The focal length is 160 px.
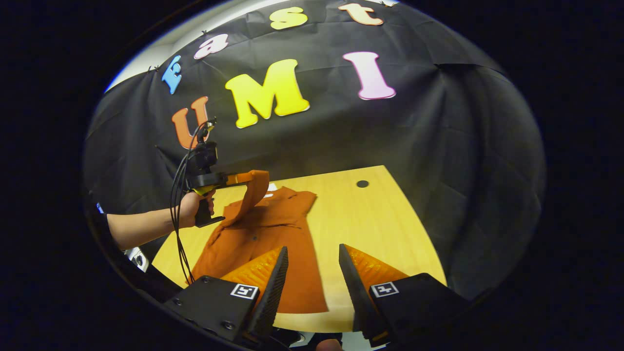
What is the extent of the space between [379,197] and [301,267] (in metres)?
0.399

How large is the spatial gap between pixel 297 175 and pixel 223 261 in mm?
588

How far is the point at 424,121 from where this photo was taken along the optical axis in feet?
1.948

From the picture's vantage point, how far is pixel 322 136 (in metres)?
0.679

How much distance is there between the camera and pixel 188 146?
27.25 inches

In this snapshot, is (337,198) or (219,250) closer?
(219,250)

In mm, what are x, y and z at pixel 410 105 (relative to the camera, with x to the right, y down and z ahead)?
(463, -402, 558)

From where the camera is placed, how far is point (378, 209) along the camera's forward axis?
50.8 centimetres

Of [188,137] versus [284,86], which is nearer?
[284,86]

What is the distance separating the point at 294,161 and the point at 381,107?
0.511 m

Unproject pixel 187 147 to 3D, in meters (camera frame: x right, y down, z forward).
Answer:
(-0.751, -0.215, 0.697)

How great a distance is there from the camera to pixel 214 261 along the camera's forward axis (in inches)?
15.16

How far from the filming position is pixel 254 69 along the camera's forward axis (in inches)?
20.01

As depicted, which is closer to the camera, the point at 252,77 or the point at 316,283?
the point at 316,283

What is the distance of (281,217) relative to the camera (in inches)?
21.68

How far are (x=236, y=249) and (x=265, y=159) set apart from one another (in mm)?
501

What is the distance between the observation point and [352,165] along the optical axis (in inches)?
30.59

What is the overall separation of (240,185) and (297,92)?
0.696 metres

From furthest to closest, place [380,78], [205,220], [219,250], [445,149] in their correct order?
[445,149] > [380,78] > [219,250] > [205,220]

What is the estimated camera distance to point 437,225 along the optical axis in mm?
758

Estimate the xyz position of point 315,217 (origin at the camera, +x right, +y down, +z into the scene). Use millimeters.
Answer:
(10, 152, 545)

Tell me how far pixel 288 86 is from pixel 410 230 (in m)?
0.762

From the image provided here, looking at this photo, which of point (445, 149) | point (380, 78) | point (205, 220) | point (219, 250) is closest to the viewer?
point (205, 220)
